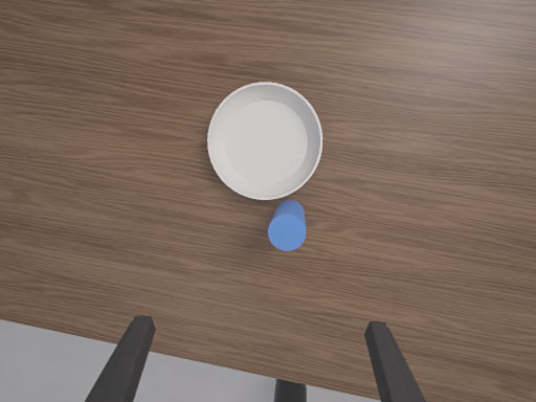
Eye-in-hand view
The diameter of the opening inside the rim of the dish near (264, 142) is 8.8 centimetres.
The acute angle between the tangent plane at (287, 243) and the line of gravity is 90°.
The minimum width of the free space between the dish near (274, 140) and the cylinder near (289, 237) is 0.6 centimetres.
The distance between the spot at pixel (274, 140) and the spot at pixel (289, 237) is 9.4 centimetres.
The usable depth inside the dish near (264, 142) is 1.3 centimetres.
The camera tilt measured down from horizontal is 81°.
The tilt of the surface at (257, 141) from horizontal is 0°.
